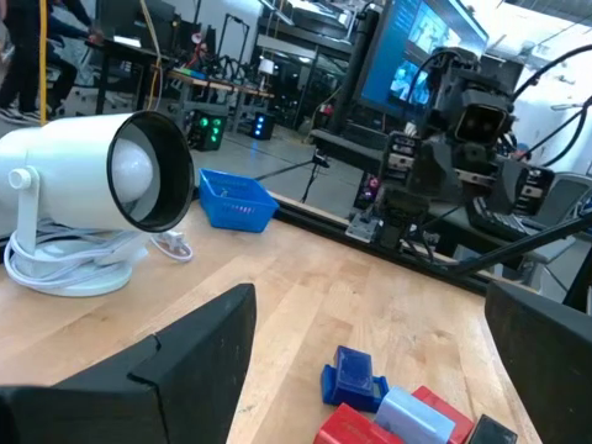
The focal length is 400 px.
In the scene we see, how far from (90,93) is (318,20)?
2469 mm

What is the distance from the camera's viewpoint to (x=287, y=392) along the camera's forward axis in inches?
13.62

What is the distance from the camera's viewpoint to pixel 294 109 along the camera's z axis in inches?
188.03

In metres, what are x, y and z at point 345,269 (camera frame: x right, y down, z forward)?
(0.082, 0.077, 0.646)

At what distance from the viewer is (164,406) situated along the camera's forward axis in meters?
0.063

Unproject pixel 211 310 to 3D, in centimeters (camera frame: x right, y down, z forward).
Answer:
(-1.8, 1.9, 8.9)

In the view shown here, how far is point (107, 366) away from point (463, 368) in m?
0.477

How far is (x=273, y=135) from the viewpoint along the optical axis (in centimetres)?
491.7

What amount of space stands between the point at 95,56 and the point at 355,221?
3483mm

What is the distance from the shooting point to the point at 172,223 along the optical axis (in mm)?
390

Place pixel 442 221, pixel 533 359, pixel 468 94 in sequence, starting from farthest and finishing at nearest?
pixel 442 221
pixel 468 94
pixel 533 359

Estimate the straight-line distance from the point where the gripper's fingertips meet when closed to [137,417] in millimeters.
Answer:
67

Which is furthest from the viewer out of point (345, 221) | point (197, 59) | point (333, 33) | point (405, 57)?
point (333, 33)

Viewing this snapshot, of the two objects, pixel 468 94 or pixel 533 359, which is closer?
pixel 533 359

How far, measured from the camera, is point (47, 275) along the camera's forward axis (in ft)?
1.249

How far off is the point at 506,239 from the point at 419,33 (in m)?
0.668

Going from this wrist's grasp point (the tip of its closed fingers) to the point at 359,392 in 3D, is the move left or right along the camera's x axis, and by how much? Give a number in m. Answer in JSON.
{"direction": "right", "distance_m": 0.033}

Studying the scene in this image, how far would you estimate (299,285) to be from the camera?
0.548 metres

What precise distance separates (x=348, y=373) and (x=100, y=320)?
22.7 centimetres

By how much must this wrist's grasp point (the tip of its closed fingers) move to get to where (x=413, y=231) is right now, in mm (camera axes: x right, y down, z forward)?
(214, -2, 670)

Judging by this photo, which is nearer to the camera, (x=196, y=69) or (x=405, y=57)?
(x=405, y=57)

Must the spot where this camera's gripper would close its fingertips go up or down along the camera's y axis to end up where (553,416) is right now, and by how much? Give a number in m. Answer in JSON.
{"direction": "down", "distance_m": 0.019}

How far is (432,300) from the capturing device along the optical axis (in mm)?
622

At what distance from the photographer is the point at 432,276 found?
721 mm

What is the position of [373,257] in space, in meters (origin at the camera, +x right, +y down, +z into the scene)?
(0.144, 0.065, 0.733)

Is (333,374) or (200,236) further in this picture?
(200,236)

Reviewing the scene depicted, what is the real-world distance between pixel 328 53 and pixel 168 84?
178.9 cm
